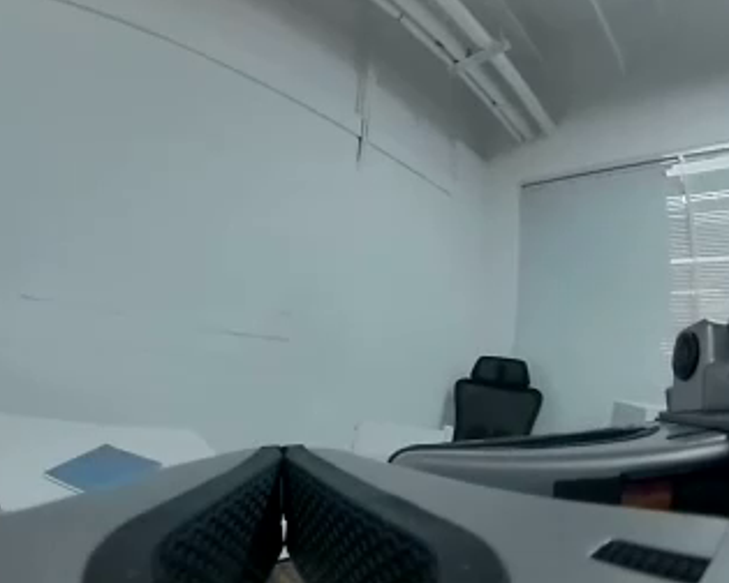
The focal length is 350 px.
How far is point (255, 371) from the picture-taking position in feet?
4.307

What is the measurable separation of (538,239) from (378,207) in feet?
4.069

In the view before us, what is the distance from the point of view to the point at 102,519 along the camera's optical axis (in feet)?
0.177

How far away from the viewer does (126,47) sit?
3.009ft

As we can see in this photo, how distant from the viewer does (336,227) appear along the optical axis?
1.618 metres

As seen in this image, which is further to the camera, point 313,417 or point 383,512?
point 313,417

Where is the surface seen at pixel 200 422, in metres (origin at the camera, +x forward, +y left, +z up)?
(1.140, 0.579, -0.490)

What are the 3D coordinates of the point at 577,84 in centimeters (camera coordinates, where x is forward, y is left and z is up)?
(227.1, -163.9, 147.2)

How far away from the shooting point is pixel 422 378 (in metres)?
2.051

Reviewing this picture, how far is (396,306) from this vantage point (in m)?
1.901

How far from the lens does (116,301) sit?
95.0 centimetres

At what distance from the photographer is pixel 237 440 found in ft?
4.068

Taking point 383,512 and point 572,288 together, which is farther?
point 572,288

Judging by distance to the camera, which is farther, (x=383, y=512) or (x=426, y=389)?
(x=426, y=389)

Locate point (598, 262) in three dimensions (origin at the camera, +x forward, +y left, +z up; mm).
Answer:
(2088, -1465, 164)

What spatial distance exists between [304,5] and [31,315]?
1943 millimetres

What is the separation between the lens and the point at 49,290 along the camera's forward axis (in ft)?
2.615

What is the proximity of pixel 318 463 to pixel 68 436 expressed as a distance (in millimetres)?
905

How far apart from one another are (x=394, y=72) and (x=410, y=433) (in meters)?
2.015

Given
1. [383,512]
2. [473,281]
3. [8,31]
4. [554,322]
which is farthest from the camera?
[473,281]

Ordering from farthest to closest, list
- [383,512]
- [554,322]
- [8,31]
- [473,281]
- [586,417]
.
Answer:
1. [473,281]
2. [554,322]
3. [586,417]
4. [8,31]
5. [383,512]

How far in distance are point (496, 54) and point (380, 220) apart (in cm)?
111.9

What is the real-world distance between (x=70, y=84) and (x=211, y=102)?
0.538 meters
